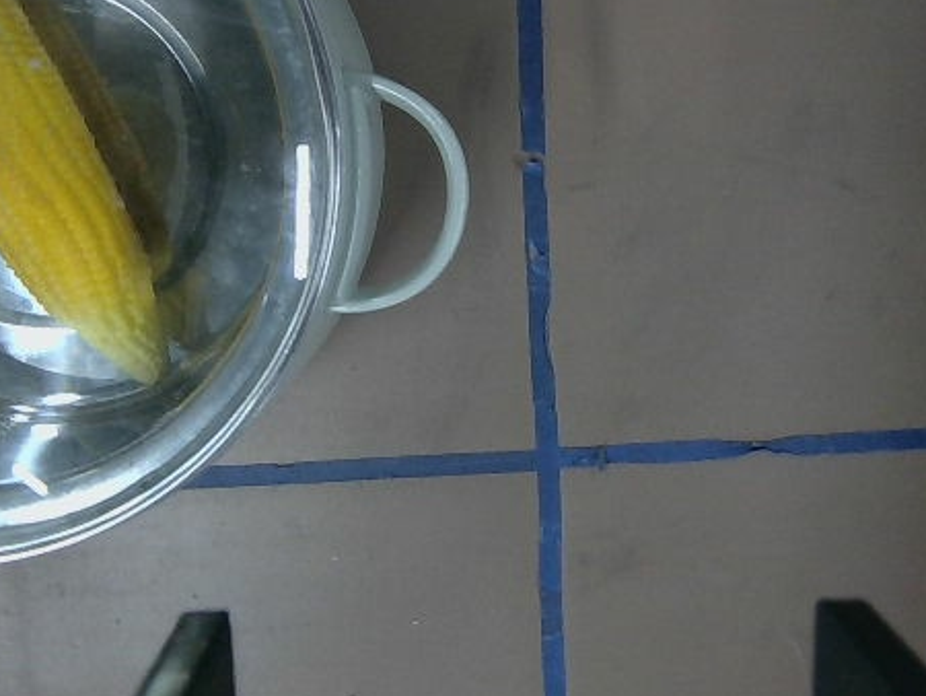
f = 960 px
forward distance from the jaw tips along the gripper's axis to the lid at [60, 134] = 0.165 meters
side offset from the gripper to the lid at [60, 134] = 0.139 meters left
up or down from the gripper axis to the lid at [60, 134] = up
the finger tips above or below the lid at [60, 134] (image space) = below
